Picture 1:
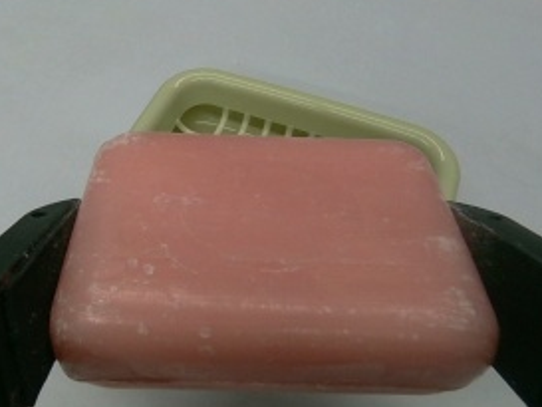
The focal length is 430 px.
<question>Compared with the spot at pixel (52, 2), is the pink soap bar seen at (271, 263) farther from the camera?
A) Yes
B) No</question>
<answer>B</answer>
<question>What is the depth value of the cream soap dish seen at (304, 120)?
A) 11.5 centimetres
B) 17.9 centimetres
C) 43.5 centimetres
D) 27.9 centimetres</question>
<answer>B</answer>
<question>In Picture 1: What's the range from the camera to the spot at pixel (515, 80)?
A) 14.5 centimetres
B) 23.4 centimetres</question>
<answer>B</answer>
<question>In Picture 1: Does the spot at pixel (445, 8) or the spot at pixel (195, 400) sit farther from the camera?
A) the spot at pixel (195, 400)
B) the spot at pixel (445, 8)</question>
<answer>B</answer>
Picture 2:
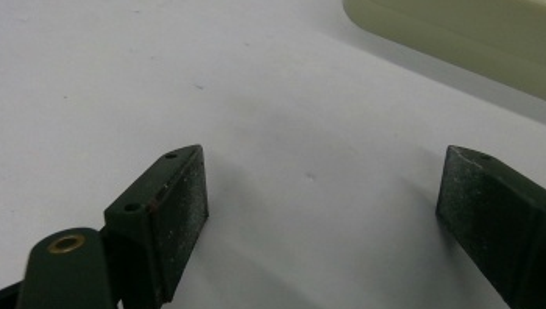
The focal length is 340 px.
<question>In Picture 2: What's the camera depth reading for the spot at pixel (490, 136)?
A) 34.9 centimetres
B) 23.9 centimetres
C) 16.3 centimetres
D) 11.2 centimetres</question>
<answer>D</answer>
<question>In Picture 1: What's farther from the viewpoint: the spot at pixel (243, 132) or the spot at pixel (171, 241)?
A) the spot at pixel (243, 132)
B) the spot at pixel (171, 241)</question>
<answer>A</answer>
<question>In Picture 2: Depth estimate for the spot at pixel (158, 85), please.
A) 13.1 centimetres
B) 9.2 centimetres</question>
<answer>A</answer>
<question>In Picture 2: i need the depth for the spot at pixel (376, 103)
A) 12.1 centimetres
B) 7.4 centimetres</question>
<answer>A</answer>
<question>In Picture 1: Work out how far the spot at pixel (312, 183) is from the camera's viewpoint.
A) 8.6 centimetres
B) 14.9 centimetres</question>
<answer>A</answer>
